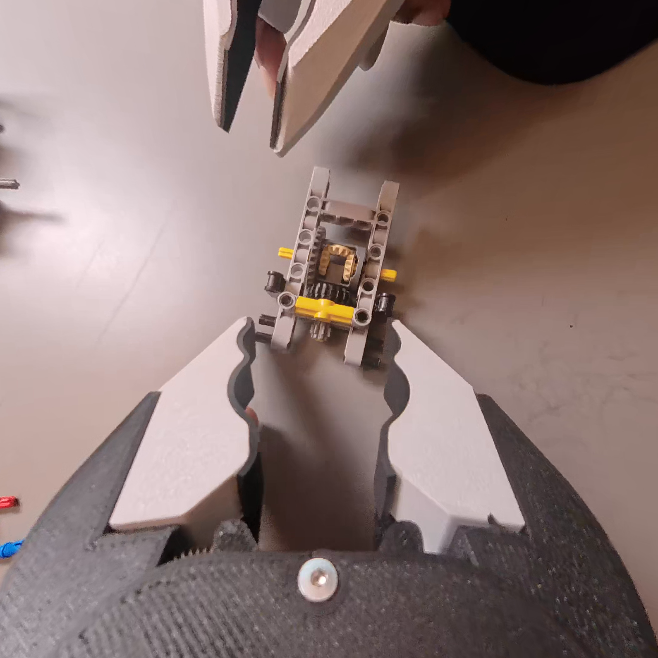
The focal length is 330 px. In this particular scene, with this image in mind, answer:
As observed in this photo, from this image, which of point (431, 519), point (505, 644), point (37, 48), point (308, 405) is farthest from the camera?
point (37, 48)

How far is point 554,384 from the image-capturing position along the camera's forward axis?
156mm

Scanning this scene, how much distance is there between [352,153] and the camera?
19.0cm

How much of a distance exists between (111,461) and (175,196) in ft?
0.499

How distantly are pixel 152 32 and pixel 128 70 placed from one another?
0.099ft

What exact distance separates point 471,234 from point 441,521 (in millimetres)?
152

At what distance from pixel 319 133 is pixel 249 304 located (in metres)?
0.106

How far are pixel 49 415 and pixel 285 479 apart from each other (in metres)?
0.112

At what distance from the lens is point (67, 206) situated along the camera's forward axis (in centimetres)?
17.6

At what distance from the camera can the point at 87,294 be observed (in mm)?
163

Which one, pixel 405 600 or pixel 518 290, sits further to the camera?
pixel 518 290

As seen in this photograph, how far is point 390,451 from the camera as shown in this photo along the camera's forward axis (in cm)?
7.4

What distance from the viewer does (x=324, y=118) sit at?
0.196m

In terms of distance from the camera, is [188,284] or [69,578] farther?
[188,284]

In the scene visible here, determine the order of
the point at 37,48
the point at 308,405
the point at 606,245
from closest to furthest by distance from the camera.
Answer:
the point at 308,405, the point at 606,245, the point at 37,48

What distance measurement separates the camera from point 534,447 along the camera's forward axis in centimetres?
7.6

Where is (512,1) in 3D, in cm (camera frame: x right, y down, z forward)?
(10.0, -17.8, 19.9)

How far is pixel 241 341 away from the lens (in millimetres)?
114

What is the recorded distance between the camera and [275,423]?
148mm

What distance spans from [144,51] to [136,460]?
0.244 meters

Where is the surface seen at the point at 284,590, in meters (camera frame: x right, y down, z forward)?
(-0.007, 0.039, 0.046)

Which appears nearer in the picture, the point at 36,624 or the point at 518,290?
the point at 36,624

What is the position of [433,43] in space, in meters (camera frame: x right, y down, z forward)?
(0.061, -0.168, 0.213)
